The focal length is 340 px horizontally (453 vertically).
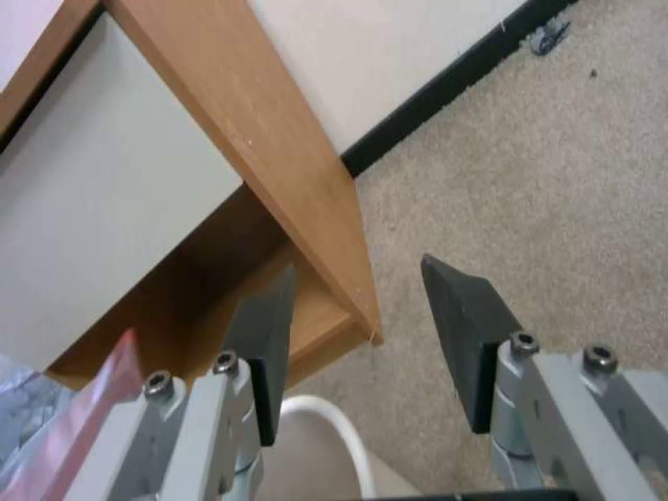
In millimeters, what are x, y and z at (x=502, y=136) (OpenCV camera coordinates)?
(282, -148, 565)

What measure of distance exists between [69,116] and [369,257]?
0.439 metres

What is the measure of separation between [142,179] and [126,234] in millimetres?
60

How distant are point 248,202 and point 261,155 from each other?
36.8 cm

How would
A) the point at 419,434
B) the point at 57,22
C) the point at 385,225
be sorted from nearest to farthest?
the point at 57,22, the point at 419,434, the point at 385,225

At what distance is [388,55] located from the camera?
636 mm

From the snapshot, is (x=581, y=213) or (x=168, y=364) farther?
(x=168, y=364)

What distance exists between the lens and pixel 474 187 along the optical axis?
1.797 feet

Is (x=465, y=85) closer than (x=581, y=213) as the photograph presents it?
No

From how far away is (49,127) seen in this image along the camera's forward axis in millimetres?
296

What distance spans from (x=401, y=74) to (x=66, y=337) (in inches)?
24.49

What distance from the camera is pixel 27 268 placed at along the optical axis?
0.368 meters

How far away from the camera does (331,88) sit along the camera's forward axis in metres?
0.652

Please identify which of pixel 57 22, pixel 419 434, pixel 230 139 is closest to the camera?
pixel 57 22

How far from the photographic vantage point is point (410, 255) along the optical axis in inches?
21.86

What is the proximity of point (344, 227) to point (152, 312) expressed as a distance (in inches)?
15.99

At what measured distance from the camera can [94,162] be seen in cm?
32.0

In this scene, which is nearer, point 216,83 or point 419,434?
point 216,83

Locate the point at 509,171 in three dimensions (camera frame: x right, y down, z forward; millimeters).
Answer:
(272, -96, 525)

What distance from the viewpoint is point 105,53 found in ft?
0.898

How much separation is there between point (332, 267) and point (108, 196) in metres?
0.263

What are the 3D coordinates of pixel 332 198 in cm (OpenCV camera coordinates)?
(-0.1, -6.9, 57.0)

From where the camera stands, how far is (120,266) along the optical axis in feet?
1.266
